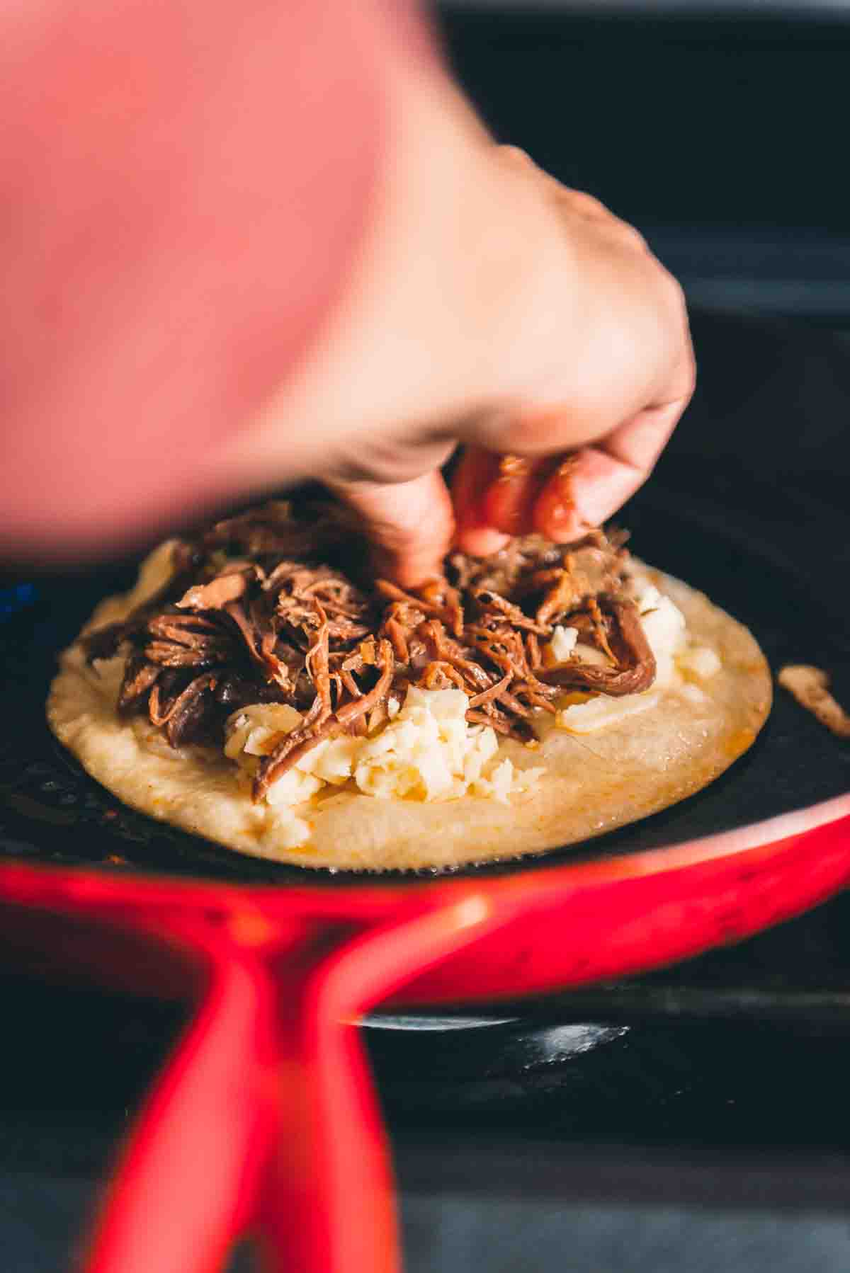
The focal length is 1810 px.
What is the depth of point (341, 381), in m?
0.248
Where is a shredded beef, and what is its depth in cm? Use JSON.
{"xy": [367, 629], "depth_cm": 39.7}
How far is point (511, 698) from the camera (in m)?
0.394
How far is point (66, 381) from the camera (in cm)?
22.5
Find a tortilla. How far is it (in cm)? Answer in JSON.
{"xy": [455, 825], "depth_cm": 36.8}
